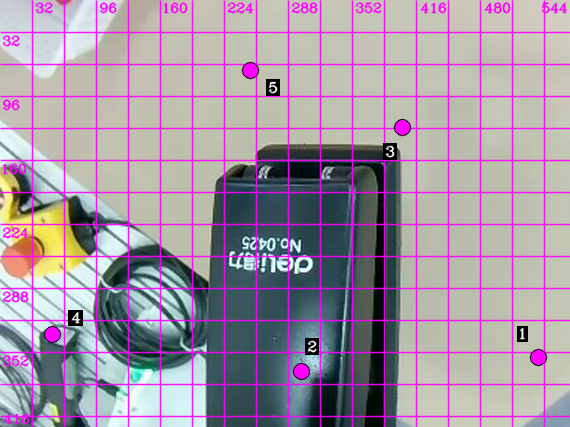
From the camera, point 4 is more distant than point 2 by 570 mm.
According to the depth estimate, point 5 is 384 mm from the camera.
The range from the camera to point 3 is 378 mm.
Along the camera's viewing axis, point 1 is 425 mm out.
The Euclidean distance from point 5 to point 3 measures 116 mm.
